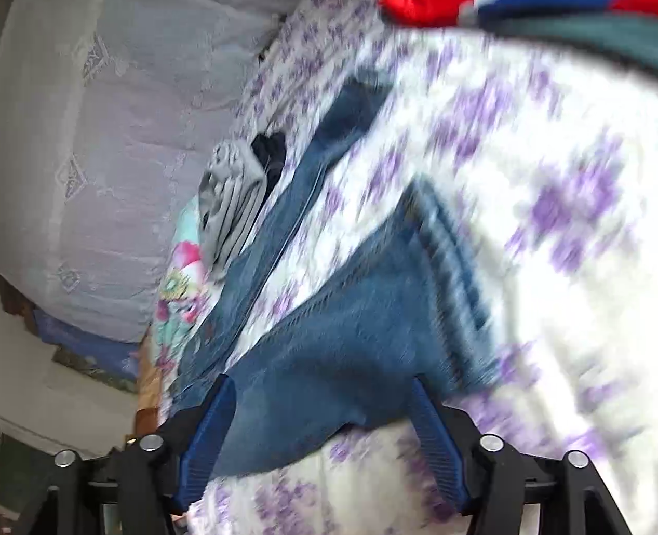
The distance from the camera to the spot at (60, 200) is 85.7 cm.
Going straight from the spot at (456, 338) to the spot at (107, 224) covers 122.1 cm.
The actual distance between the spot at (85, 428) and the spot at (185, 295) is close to 159.5 cm.
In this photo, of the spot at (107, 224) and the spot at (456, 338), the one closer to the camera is the spot at (456, 338).
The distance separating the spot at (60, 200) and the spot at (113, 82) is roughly 50.3 cm.
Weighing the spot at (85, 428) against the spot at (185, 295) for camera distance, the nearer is the spot at (185, 295).
